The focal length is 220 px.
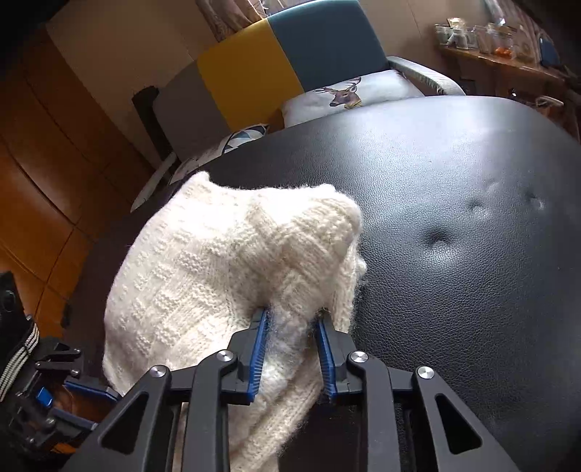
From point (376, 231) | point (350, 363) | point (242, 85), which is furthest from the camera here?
point (242, 85)

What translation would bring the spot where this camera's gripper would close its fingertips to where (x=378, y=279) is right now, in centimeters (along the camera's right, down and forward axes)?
(6.0, -1.9, 1.4)

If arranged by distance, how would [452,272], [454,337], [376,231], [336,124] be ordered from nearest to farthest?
[454,337] → [452,272] → [376,231] → [336,124]

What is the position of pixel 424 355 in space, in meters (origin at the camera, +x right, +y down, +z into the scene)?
(0.078, 0.058, 0.101)

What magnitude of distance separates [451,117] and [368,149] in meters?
0.16

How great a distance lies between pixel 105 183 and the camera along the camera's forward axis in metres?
1.05

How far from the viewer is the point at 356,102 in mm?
550

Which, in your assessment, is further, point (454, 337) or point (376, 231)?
point (376, 231)

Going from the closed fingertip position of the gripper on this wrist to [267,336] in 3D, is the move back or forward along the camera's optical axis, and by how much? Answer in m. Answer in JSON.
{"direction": "back", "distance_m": 0.026}

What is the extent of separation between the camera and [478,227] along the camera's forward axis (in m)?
0.12

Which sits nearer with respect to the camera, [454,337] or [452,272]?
[454,337]

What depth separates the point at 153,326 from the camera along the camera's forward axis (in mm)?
119

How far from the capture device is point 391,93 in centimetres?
50.1

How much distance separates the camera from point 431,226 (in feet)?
0.48

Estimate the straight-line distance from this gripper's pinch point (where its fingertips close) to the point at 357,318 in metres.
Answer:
0.04

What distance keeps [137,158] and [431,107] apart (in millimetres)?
1778

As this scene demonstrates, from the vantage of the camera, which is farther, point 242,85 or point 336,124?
point 242,85

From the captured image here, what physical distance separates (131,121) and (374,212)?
1778 millimetres

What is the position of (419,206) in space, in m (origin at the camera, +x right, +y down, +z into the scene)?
(0.109, -0.039, 0.160)

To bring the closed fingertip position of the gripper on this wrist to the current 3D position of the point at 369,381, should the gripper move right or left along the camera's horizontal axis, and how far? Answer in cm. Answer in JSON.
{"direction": "right", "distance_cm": 2.5}

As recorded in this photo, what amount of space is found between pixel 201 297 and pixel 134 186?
5.377ft

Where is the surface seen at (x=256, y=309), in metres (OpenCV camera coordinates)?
(-0.016, 0.028, 0.111)

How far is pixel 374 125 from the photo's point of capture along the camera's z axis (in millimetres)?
266

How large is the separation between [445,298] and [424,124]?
0.25 m

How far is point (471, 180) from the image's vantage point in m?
0.15

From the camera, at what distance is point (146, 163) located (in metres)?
1.36
